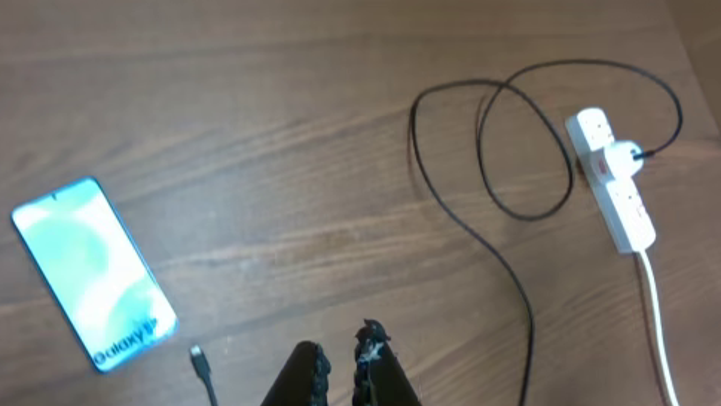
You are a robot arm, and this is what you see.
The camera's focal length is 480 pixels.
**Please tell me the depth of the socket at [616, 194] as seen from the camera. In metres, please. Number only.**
0.694

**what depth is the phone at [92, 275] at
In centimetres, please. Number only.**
39.6

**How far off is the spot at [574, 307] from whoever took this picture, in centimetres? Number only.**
64.5

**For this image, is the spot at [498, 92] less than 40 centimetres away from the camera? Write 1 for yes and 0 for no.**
0

